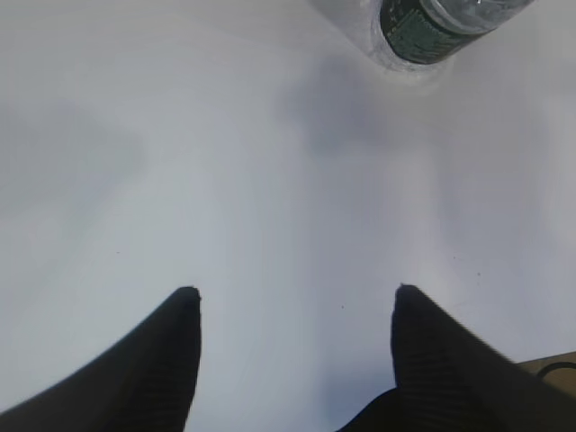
Work out how far point (70, 345) is from the camera's viewpoint. Answer in millimeters. Roughly is fine. Just the number.
Answer: 278
How much farther off is point (339, 305) than the bottle at (433, 22), in millimeters? Roughly is fine. Just the number.
Answer: 78
How far is point (152, 371) from point (339, 305), in millimeters? Roughly is fine. Just the number.
Answer: 228
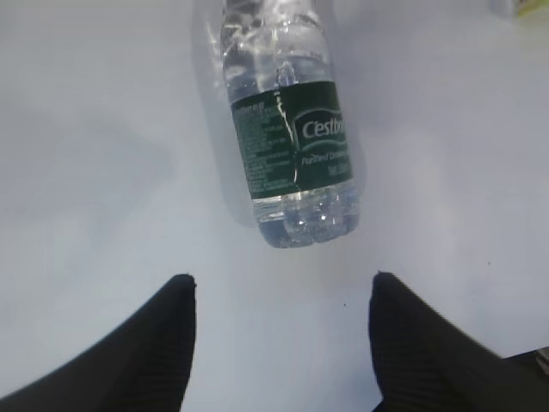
Work out how far the bottle at (296, 130) is from the camera's viewpoint. Answer in millimeters. Roughly is fine. Just the number.
Answer: 210
How much farther off is point (157, 65) than point (175, 372), in millimeters? Roughly is fine. Just the number.
Answer: 156
How far is point (175, 372) from the bottle at (296, 130), in millimeters? Roughly is fine. Just the number.
Answer: 138
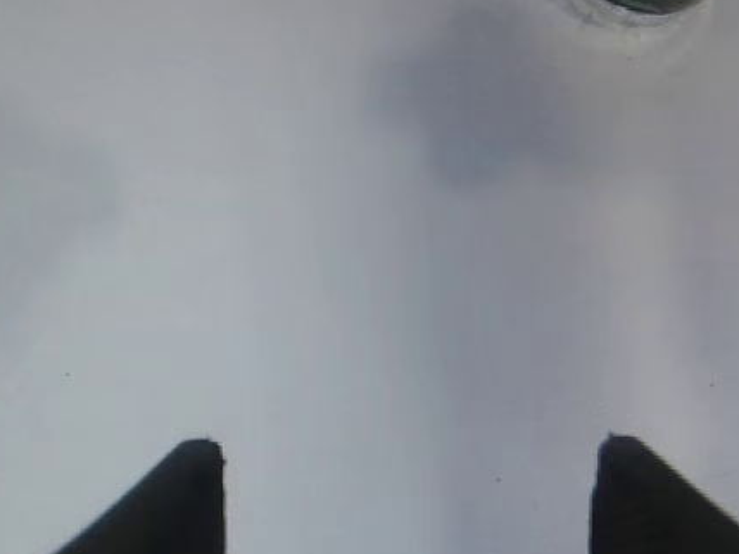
Work out how far point (227, 416) is from the camera's viewpoint. Answer in millimeters. Roughly is fine. Just the number.
Answer: 288
How far is point (418, 547) from point (548, 541), in millimeters? Roughly is fine. Just the number.
Answer: 46
